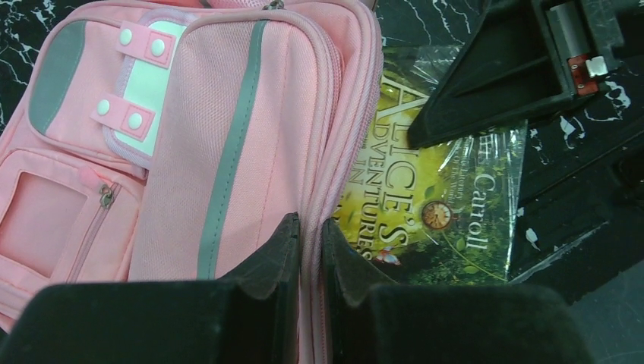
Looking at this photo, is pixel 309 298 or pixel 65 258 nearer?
pixel 309 298

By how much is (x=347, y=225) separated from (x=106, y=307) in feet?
0.59

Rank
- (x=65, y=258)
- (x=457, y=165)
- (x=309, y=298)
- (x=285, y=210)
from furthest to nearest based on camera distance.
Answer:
(x=65, y=258) > (x=457, y=165) > (x=285, y=210) > (x=309, y=298)

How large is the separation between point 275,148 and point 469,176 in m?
0.12

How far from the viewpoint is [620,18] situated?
15.5 cm

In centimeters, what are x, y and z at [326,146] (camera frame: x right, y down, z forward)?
(0.4, -1.7, 14.6)

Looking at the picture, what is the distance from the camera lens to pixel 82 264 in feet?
0.83

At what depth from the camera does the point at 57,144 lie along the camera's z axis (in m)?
0.26

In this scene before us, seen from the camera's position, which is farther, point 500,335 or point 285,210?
point 285,210

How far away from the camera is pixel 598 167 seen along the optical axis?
385 mm

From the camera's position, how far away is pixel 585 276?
365 millimetres

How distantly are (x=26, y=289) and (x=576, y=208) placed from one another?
546 millimetres

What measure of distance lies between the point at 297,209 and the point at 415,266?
0.09 m

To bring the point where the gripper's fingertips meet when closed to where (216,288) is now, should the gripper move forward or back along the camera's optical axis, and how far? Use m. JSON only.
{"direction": "back", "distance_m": 0.116}

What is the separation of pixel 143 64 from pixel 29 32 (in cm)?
27.7

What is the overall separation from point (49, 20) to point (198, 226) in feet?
1.34

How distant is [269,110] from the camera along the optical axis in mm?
170

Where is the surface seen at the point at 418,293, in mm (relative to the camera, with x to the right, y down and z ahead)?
(10, 11, 33)

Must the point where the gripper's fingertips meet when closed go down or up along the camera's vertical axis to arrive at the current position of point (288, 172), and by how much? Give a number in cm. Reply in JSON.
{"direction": "up", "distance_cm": 2.4}

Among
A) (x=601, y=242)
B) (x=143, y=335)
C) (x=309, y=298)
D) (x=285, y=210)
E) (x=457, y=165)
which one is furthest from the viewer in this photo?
(x=601, y=242)

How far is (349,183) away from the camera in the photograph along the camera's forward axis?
0.21 metres

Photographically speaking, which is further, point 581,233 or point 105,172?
point 581,233

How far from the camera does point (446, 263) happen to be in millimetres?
193

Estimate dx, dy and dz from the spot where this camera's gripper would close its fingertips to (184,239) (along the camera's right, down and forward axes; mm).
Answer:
(-68, 11, 25)

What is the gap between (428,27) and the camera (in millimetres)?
402

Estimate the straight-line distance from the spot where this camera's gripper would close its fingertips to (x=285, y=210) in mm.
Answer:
17

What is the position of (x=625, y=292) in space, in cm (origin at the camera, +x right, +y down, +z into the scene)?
(34.7, 12.0, 36.4)
